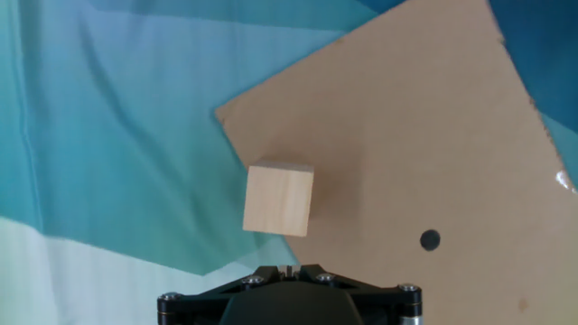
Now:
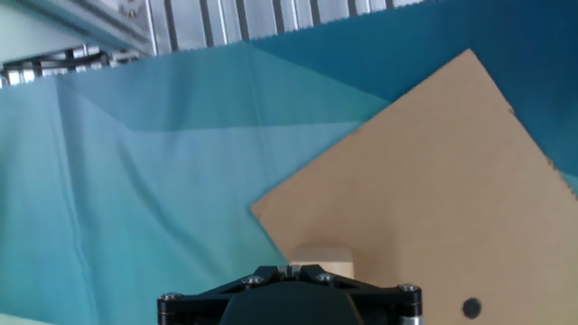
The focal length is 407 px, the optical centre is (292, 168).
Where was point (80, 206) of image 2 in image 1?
[32, 86]
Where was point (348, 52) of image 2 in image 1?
out of view
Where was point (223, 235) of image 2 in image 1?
[183, 136]
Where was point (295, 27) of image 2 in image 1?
out of view
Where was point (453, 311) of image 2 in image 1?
[412, 241]
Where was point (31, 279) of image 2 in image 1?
out of view
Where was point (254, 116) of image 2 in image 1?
[229, 11]
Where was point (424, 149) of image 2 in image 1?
[406, 71]
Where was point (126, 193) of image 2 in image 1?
[83, 78]
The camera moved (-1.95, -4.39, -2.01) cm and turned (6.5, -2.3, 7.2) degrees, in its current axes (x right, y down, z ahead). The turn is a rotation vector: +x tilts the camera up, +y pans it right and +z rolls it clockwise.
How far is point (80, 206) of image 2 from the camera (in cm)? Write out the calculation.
Match in image 1: (32, 86)
Lens distortion: small
With the camera's turn undone = (32, 86) rotated by (-6.5, 2.3, -7.2) degrees = (52, 165)
Parallax in y = 165 − 206 = -41 px
Pixels from centre = 165 − 168 = -3 px
Depth = (focal length × move down − pixels from centre × move ahead) / parallax = (407 × (-4.39) − (-3) × (-2.01)) / (-41) = (-1786.73 − 6.03) / (-41) = -1792.76 / (-41) = 43.7 cm
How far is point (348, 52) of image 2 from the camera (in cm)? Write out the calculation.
Match in image 1: out of view, so can't triangulate
Depth by eye ≈ 43.3 cm
